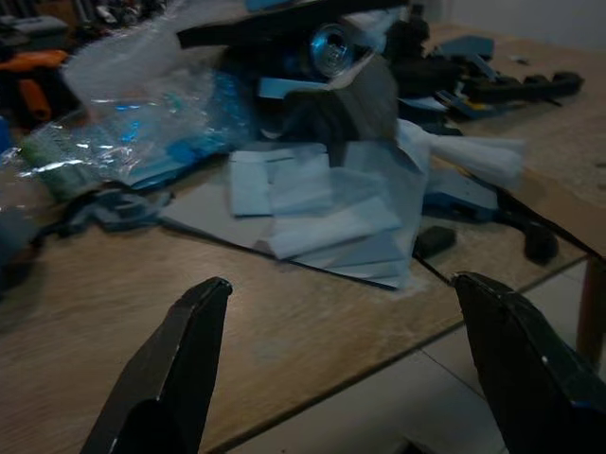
the point at (316, 14) or the point at (426, 425) farther away: point at (426, 425)
the point at (193, 437) camera distance (mm): 79
further back: the point at (337, 380) or the point at (366, 166): point at (366, 166)
the point at (289, 299) z distance from camera (mm): 257
